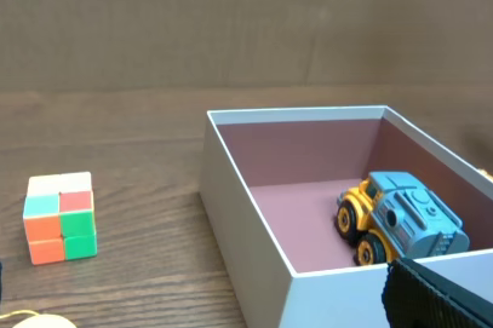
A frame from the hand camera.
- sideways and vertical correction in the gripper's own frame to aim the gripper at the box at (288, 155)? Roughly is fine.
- right: 10cm and down: 13cm
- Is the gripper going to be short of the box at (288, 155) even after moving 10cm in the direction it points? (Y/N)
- Y
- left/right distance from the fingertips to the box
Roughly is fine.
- right: 10cm
